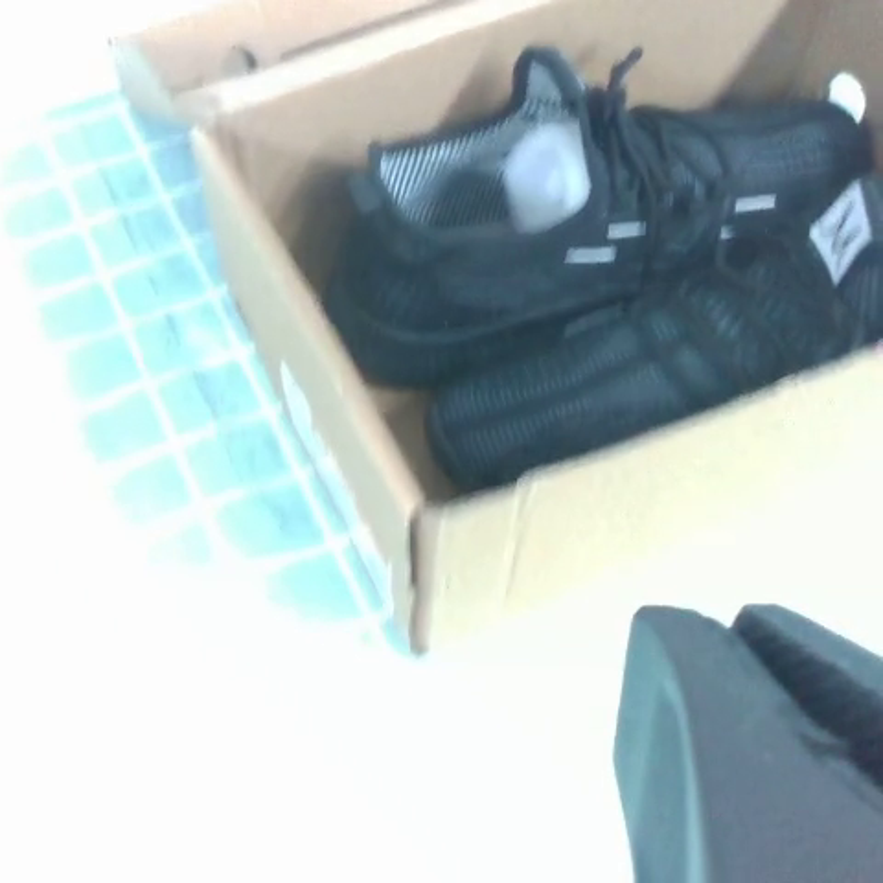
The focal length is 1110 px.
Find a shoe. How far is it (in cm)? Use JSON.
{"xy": [444, 289], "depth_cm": 47.8}
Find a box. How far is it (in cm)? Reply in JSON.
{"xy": [791, 451], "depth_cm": 45.1}
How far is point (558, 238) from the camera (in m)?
0.465
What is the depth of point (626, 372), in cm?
48.0
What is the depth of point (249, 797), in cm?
44.4
